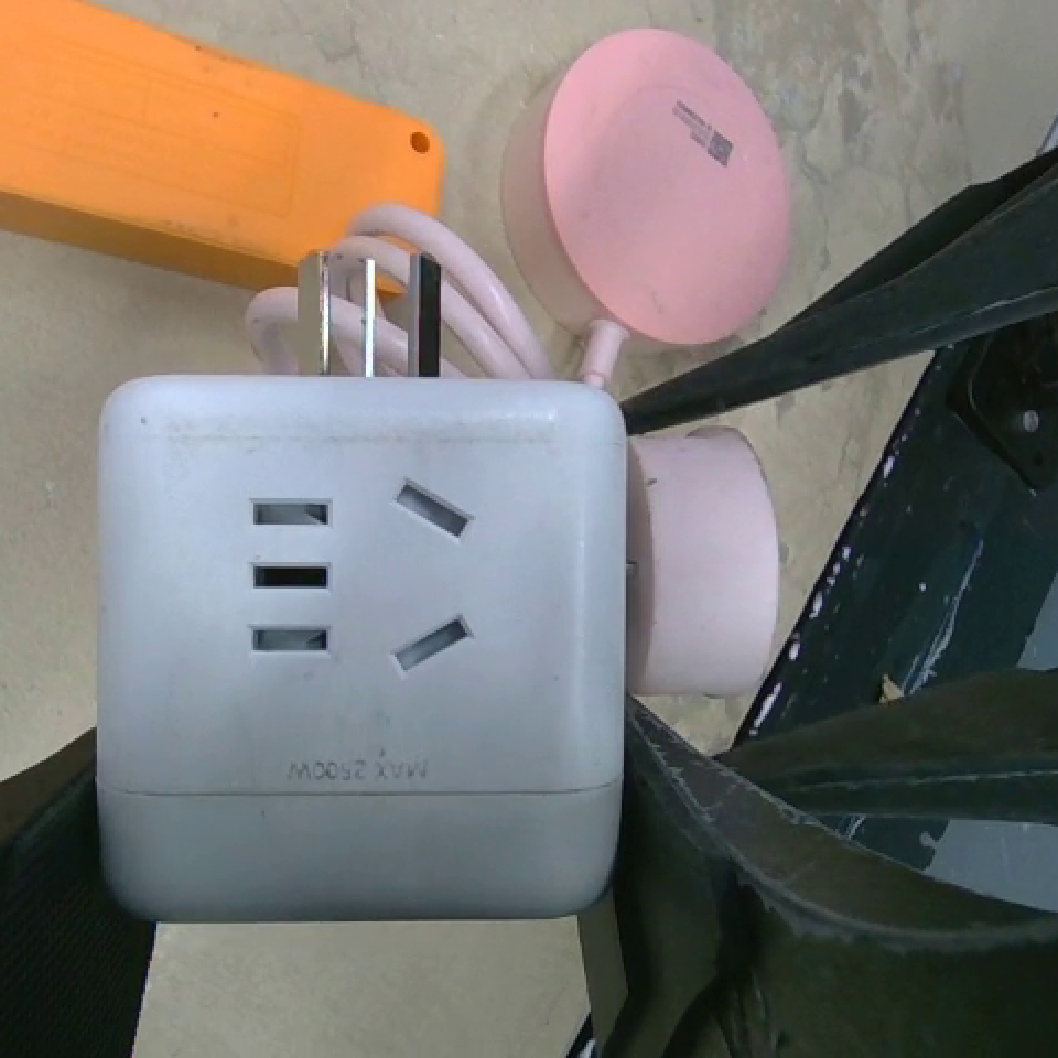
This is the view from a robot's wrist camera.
Query: Taking min over x of the image's centre point and the long orange power strip, which would be picked, the centre or the object?
Result: the object
Query: To separate the white cube adapter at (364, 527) from the long orange power strip by inserting the gripper between them, on which side of the white cube adapter does it enter in the image, right or left?
Result: left
Query: If the only one of the white cube adapter and the long orange power strip left unmoved is the one nearest the lens, is the white cube adapter left unmoved?
Result: yes
